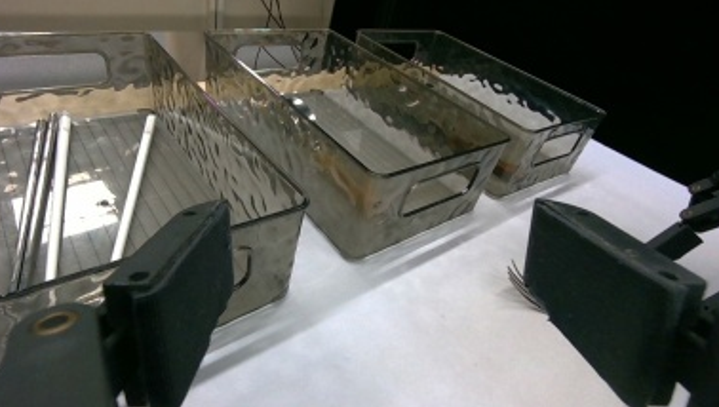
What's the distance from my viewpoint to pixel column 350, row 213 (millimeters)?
275 mm

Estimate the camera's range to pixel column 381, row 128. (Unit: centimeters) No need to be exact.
45 cm

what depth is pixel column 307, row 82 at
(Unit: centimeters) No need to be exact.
50 cm

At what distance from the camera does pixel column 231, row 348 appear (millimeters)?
222 mm

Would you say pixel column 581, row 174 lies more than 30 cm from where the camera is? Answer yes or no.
yes

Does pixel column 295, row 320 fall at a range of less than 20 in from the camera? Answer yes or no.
yes

